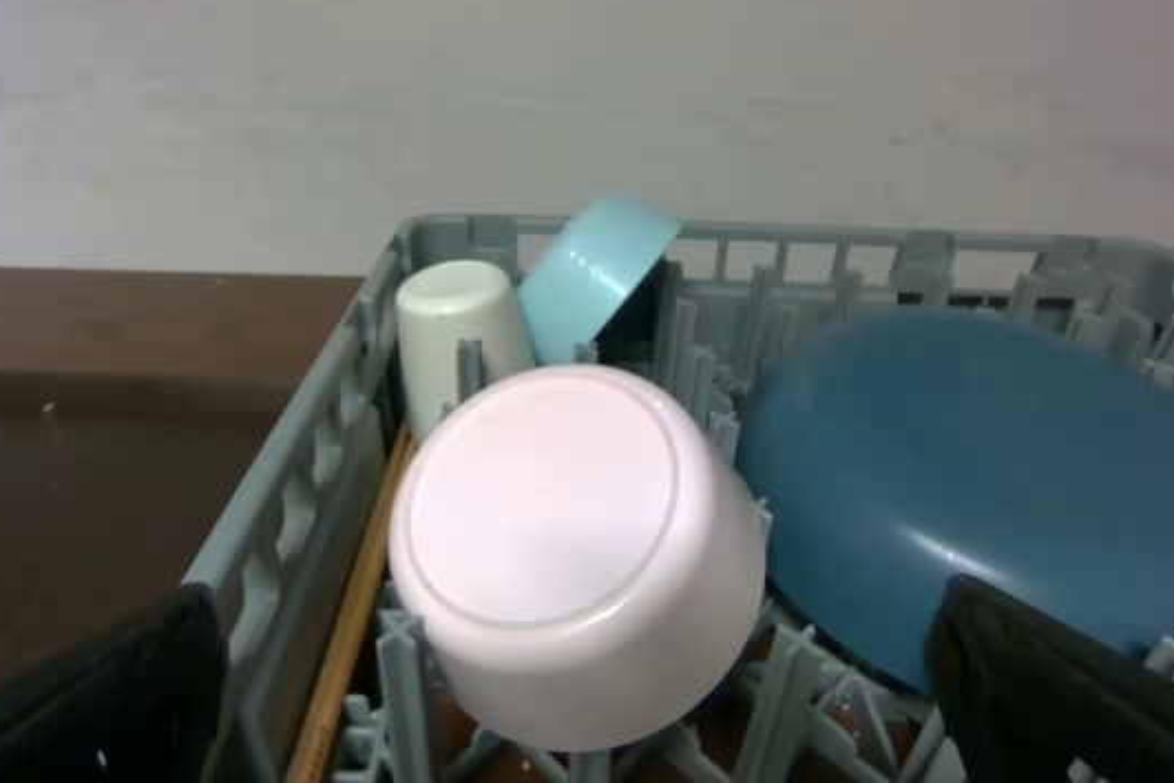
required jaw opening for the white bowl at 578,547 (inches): 3.6
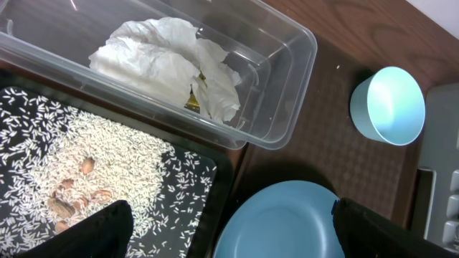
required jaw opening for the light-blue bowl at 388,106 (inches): 4.5
